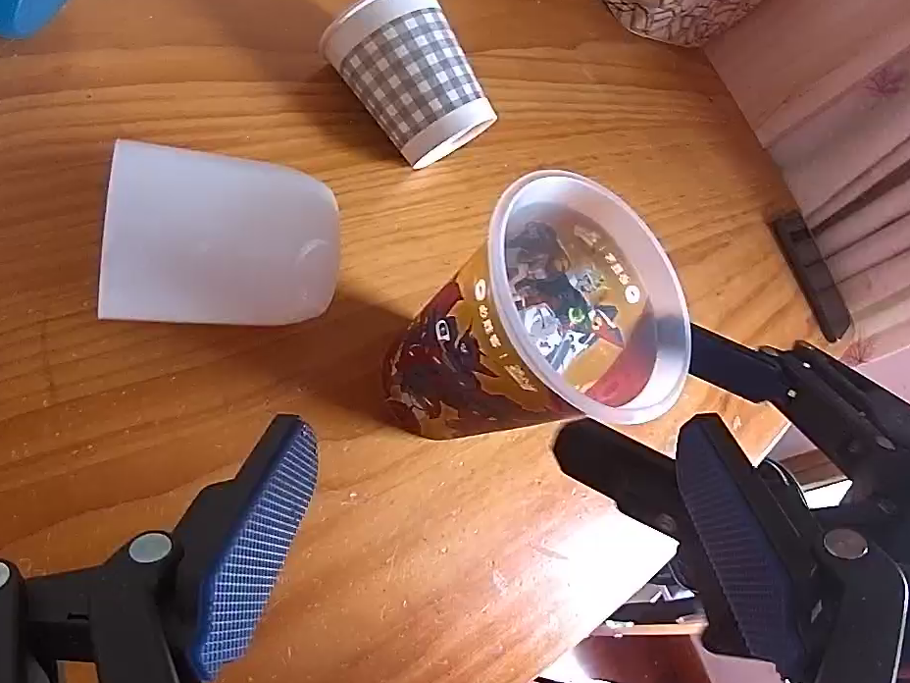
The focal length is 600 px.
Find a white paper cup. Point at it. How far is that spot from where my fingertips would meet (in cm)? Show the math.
Where the fingertips would meet: at (489, 424), depth ≈ 13.1 cm
White paper cup: at (393, 46), depth ≈ 28.3 cm
Ahead = object depth − fingertip depth = 28.3 − 13.1 = 15.2 cm
Right of the fingertips ≈ -4.8 cm
Down from the fingertips ≈ -14.4 cm
Total distance = √(ahead² + right² + down²) = √(15.2² + (-4.8)² + (-14.4)²) = 21.5 cm
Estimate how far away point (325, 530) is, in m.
0.22
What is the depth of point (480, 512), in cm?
26.1
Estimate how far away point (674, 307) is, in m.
0.22
